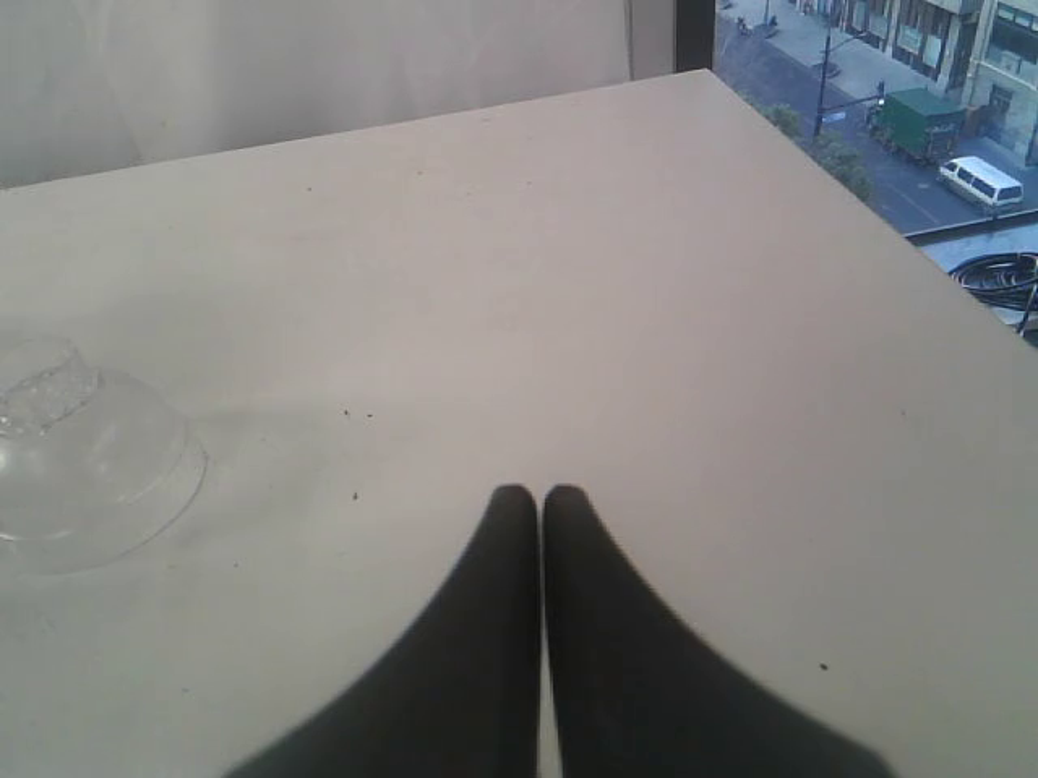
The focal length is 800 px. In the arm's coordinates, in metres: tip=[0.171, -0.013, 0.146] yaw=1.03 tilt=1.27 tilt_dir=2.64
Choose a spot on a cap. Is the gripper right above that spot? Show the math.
Cap: at (46, 396)
Going straight down, the gripper lands: below the image
Error right in the image: about -0.212 m
Error up in the image: about 0.185 m
Image right, in the arm's axes = (cos(yaw), sin(yaw)) = (cos(1.03), sin(1.03)) = (0.515, 0.857)
Image up, in the arm's axes = (-sin(yaw), cos(yaw)) = (-0.857, 0.515)
Move = error right * image right + error up * image up = -0.212 * (0.515, 0.857) + 0.185 * (-0.857, 0.515) = (-0.268, -0.086) m
Goal = tip + move = (0.171, -0.013) + (-0.268, -0.086) = (-0.097, -0.099) m
Distance to move = sqrt((-0.268)^2 + (-0.086)^2) = 0.281 m
Lined up (within 0.02 m)? 0.281 >= 0.02, so no
